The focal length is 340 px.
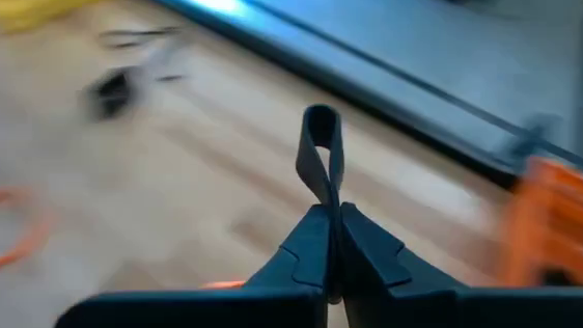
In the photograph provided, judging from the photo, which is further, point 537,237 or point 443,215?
point 443,215

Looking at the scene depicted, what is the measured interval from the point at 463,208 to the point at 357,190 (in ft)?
0.327

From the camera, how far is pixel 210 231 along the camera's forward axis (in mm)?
263

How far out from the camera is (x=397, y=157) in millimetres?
328

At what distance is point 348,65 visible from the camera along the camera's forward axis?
4.943 ft

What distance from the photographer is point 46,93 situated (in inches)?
12.71

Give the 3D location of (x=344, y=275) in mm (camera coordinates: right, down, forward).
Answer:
(14, 29, 86)

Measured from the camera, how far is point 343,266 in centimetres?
8.6

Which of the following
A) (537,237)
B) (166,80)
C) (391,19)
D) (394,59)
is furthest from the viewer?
(391,19)

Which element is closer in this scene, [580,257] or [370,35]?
[580,257]

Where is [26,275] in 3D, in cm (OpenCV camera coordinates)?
(-17.7, 7.5, 23.1)

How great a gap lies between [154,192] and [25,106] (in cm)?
15.4

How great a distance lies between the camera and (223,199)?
0.280 m

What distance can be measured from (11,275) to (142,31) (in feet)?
0.920

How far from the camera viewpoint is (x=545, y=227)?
0.296 m

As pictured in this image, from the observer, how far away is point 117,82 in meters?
0.317

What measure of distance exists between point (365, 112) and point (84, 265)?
0.928 feet
